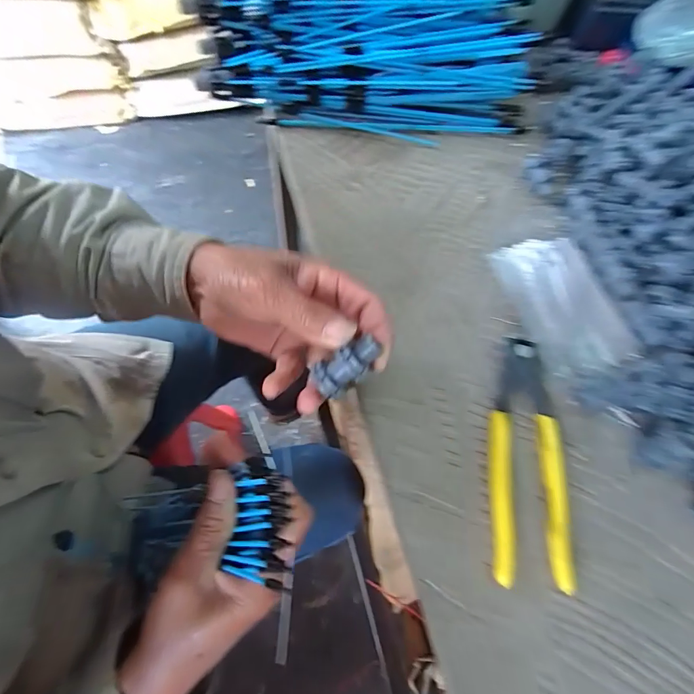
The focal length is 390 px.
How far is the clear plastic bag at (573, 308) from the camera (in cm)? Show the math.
Edges: (523, 241), (602, 370)
Physical size across the view ≈ 12.4 cm
Apparent size = √((602 − 523)² + (370 − 241)²) = 151 px
Depth = focal length × physical size / apparent size = 390 × 12.4 / 151 = 32.0 cm
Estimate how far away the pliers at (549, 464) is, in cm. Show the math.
Edges: (503, 347), (514, 580)
Physical size across the view ≈ 16.3 cm
Apparent size = √((514 − 503)² + (580 − 347)²) = 233 px
Depth = focal length × physical size / apparent size = 390 × 16.3 / 233 = 27.3 cm
